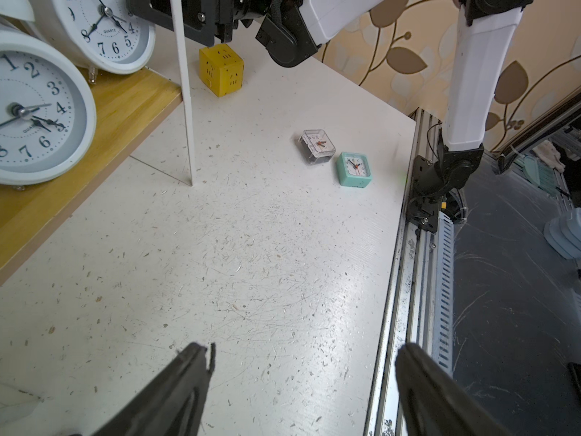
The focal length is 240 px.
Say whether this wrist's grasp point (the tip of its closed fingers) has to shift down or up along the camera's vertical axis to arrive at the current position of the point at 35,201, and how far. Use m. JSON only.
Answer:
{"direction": "up", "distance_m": 0.061}

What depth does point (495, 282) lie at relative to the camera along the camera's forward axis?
47.2 cm

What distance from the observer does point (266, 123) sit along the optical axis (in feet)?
1.623

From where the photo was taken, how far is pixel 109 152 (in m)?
0.206

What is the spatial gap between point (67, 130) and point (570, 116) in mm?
933

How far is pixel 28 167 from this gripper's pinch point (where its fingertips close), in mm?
206

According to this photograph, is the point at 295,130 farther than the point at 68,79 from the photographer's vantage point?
Yes

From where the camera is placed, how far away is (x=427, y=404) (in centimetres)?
7.1

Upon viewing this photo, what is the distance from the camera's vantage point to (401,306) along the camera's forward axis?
1.290ft

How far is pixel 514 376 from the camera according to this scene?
387 millimetres

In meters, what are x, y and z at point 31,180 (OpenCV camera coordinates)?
(-0.163, -0.022, 0.162)

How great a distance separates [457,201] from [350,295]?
0.376 meters

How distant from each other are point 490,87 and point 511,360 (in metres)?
0.424

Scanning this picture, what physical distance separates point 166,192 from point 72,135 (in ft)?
0.624

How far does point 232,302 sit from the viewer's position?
330mm

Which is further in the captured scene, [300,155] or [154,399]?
[300,155]

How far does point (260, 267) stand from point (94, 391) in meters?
0.210

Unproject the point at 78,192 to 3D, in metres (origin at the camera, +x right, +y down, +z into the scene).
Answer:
(-0.154, -0.018, 0.186)

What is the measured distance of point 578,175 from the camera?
3.151 ft

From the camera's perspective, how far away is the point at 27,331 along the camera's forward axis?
0.875 ft

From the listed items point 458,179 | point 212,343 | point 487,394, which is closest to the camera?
point 212,343

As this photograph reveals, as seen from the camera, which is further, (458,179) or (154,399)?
(458,179)

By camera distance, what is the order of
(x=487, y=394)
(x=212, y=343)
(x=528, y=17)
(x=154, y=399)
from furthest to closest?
(x=528, y=17), (x=487, y=394), (x=212, y=343), (x=154, y=399)

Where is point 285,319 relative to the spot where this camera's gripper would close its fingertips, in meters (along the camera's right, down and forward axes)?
(-0.012, 0.082, 0.243)

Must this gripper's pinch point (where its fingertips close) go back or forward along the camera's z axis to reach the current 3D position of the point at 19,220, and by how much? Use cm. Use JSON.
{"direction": "forward", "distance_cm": 7.3}

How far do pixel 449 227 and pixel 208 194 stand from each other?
1.601ft

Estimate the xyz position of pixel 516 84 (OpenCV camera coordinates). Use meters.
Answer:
(0.569, -0.315, 0.576)
